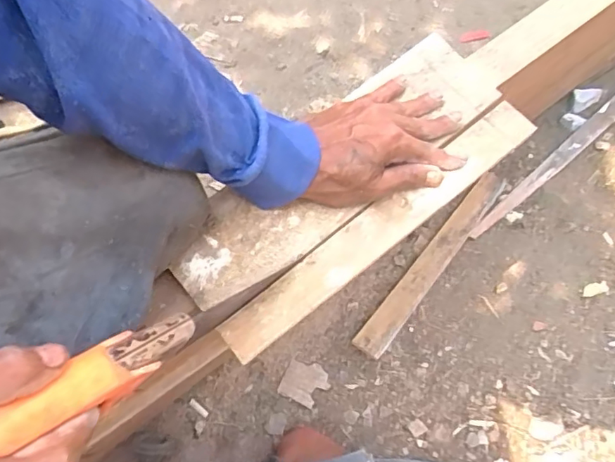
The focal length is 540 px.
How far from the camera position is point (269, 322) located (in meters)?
0.44

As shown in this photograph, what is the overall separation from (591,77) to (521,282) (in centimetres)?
36.0

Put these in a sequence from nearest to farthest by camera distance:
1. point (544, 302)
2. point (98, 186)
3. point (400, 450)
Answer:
point (98, 186) → point (400, 450) → point (544, 302)

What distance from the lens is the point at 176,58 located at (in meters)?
0.33

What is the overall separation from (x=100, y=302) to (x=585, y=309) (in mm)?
652

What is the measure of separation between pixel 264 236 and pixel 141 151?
14.8 cm

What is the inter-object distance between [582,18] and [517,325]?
399 millimetres

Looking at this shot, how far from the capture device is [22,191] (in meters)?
0.36

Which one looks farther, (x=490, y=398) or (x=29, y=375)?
(x=490, y=398)

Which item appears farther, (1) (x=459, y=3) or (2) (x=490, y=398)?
(1) (x=459, y=3)

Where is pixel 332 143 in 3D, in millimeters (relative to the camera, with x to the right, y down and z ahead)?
(21, -72, 447)

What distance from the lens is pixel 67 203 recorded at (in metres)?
0.37

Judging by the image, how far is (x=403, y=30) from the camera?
0.93 metres

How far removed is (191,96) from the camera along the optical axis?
0.35 meters

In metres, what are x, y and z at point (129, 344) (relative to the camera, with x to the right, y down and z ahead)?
(-0.104, 0.066, 0.316)

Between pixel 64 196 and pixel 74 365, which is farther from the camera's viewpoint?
pixel 64 196

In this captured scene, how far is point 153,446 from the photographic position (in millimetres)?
659

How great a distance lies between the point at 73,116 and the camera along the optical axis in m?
0.31

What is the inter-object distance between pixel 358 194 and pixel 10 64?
27.8 cm

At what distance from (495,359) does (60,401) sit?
1.993 ft

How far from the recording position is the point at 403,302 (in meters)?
0.73

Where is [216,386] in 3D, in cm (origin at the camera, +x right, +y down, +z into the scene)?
(-12.1, 20.7, 71.9)

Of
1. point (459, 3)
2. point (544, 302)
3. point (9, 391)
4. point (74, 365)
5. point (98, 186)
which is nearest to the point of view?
point (9, 391)
